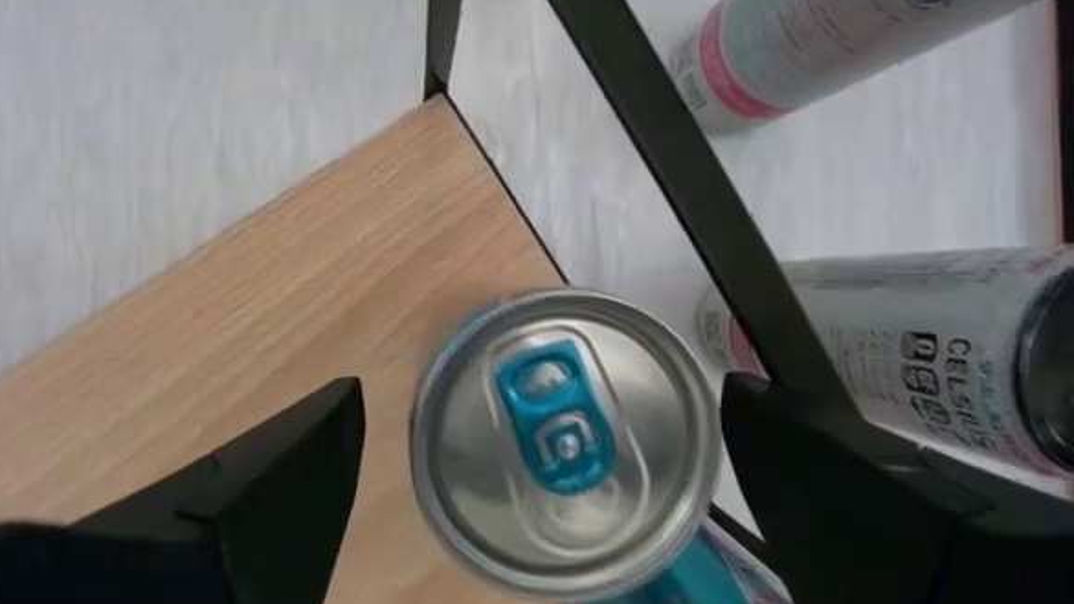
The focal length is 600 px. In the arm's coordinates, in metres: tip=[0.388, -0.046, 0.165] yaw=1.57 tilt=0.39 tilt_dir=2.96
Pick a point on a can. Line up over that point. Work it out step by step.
Can: pixel (566, 428)
Going straight down, the gripper lands at: (541, 415)
Gap right in the image ≈ 0.003 m
Gap up in the image ≈ -0.001 m
Image right, in the arm's axes = (cos(yaw), sin(yaw)) = (cos(1.57), sin(1.57)) = (0.001, 1.000)
Image up, in the arm's axes = (-sin(yaw), cos(yaw)) = (-1.000, 0.001)
Move = gap right * image right + gap up * image up = 0.003 * (0.001, 1.000) + (-0.001) * (-1.000, 0.001) = (0.001, 0.003) m
New position = tip + move = (0.388, -0.046) + (0.001, 0.003) = (0.389, -0.043) m
Length of the move = sqrt(0.001^2 + 0.003^2) = 0.003 m
Lined up before the move (within 0.02 m)? 0.003 < 0.02, so yes
